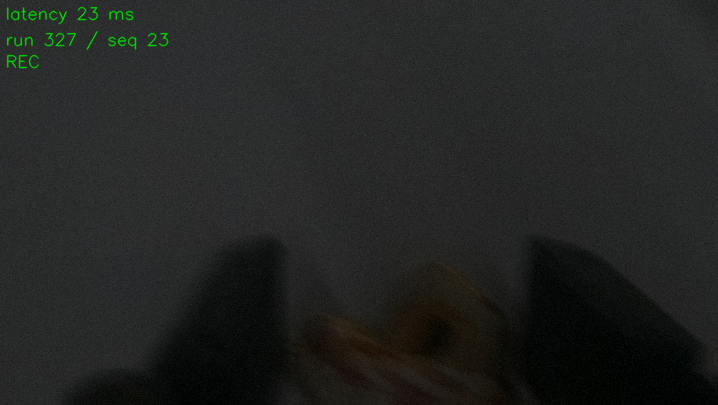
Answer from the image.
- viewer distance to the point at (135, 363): 107 millimeters
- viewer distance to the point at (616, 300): 74 millimeters
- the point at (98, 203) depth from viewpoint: 116 millimeters
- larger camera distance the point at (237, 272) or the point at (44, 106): the point at (44, 106)
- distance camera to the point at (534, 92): 125 millimeters
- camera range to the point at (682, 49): 128 millimeters
